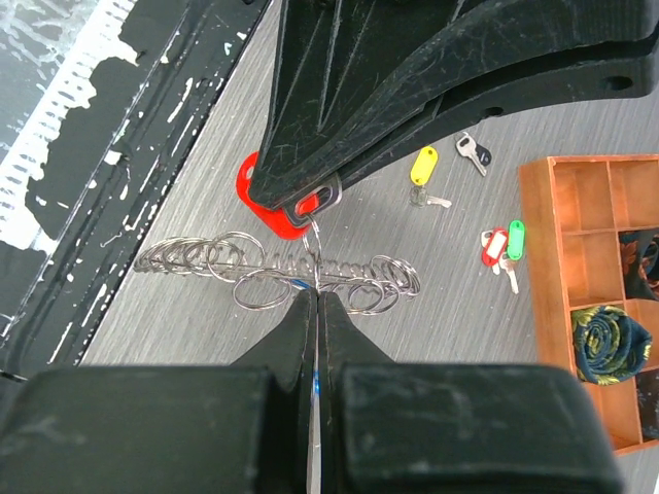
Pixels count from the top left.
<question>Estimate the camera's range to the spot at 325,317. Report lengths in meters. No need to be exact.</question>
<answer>0.11 m</answer>
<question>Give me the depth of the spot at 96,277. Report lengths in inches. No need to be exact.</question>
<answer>14 in</answer>
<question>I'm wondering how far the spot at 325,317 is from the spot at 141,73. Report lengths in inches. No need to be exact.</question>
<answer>15 in</answer>
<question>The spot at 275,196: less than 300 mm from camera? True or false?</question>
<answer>True</answer>
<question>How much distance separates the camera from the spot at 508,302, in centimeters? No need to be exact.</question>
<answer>48 cm</answer>
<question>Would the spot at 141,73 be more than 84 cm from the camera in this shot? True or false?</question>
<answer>False</answer>
